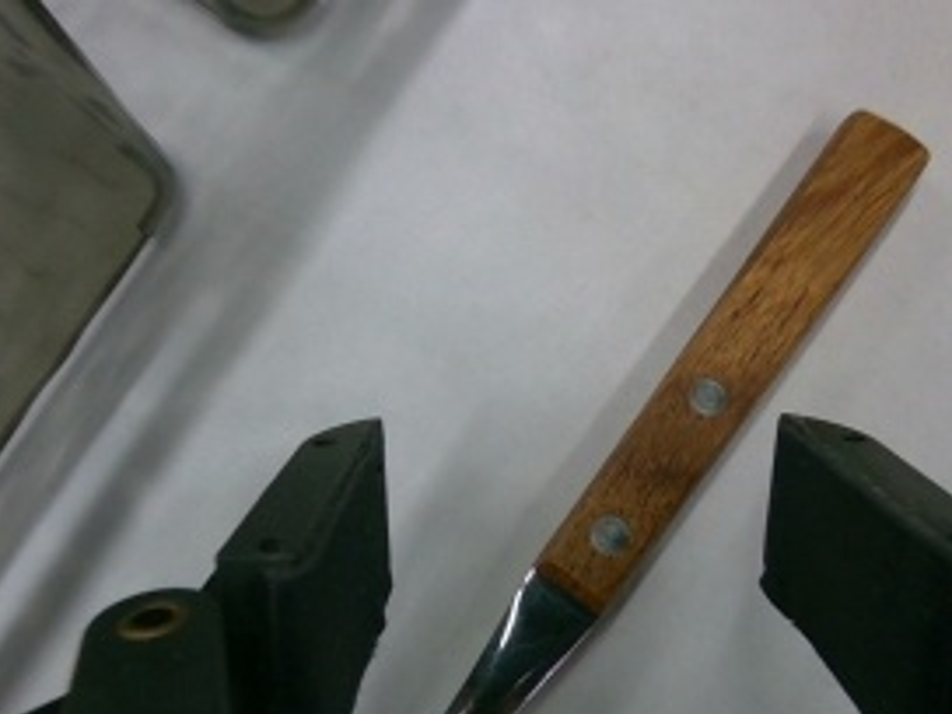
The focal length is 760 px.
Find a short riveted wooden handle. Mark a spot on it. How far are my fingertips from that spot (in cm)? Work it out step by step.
Where the fingertips would meet: at (582, 471), depth ≈ 11.4 cm
Short riveted wooden handle: at (848, 194), depth ≈ 12.7 cm
Forward = object depth − fingertip depth = 12.7 − 11.4 = 1.3 cm
Right of the fingertips ≈ 4.6 cm
Down from the fingertips ≈ -4.6 cm
Total distance = √(forward² + right² + down²) = √(1.3² + 4.6² + (-4.6)²) = 6.6 cm
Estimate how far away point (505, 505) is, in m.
0.128
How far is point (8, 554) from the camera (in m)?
0.125
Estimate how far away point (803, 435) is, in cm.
9.0
